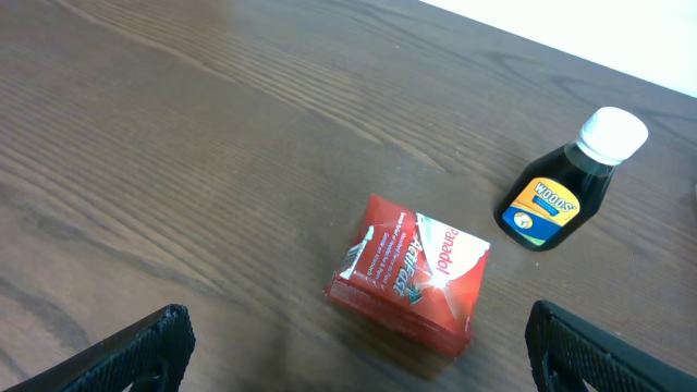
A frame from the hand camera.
**Question:** Seen from the wrist camera, if the arm fetches the dark bottle seen at [552, 200] and brings it back to the gripper's starting point, is the trip back a move to the left?
**Answer:** yes

**Question:** If only the gripper can be moved, which way, right or left, should it go in the camera image to line up with the dark bottle seen at [552, 200]?
**Answer:** right

